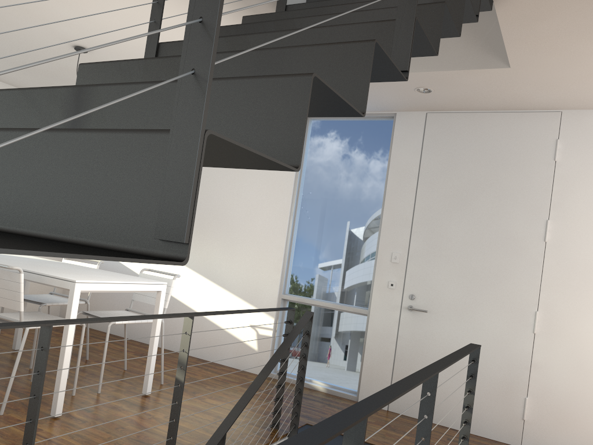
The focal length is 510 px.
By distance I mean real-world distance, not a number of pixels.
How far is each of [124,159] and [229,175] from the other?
3912 millimetres

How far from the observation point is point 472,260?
352 centimetres

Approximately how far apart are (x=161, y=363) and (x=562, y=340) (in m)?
2.64

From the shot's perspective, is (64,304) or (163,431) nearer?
(163,431)

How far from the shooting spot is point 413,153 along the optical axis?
3.80m

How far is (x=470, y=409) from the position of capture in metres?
2.51

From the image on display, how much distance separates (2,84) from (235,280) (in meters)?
2.77

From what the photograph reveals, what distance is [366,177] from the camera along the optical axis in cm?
403

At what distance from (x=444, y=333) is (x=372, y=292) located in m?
0.60

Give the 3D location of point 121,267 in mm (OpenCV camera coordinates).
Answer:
(-1728, 316, 5063)

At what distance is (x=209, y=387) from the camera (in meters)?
3.66

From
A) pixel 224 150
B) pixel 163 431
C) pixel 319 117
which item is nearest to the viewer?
pixel 224 150

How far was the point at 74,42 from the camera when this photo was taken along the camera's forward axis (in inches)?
133

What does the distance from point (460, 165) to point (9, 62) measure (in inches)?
139

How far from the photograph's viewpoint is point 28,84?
4591mm

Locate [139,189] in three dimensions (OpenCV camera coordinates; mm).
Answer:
(-205, -61, 671)

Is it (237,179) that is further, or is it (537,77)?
(237,179)

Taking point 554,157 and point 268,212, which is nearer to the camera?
point 554,157

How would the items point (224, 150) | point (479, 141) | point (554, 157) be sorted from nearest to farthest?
point (224, 150)
point (554, 157)
point (479, 141)

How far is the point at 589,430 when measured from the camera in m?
3.11

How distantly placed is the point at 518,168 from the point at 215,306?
8.72ft

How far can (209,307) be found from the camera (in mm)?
4522

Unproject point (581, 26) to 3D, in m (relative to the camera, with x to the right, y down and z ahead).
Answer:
(1.27, -0.93, 2.28)
